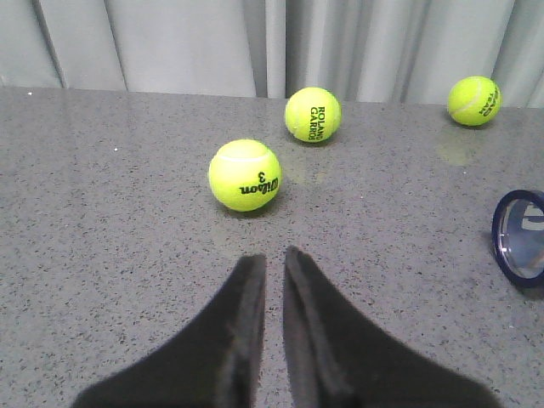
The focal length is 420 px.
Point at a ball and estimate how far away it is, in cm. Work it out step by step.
Pixel: (244, 172)
Endpoints: (208, 175), (280, 175)
Size in the image = 280 - 208 = 72 px
Real size ~ 6.6 cm
Depth = focal length * real size / size in the image = 420 * 6.6 / 72 = 38.5 cm
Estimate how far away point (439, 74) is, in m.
0.63
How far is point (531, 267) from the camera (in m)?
0.34
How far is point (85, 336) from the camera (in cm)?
28.6
